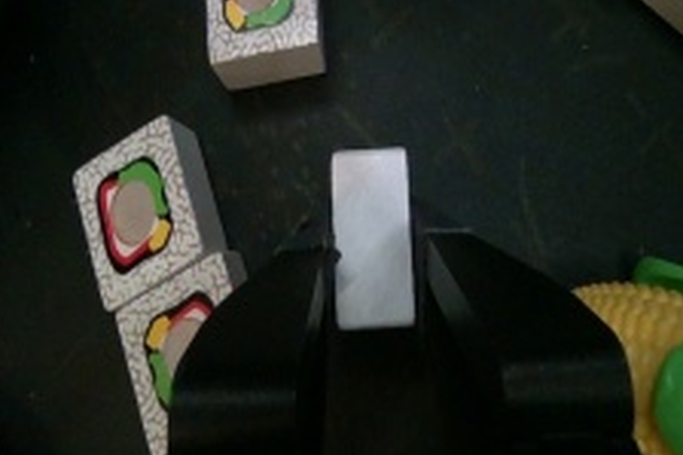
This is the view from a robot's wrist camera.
How wide is the plain white rectangular block at pixel (370, 187) from the gripper's point of view?
about 2.0 cm
Let me know the depth of the plain white rectangular block at pixel (370, 187).
about 13.2 cm
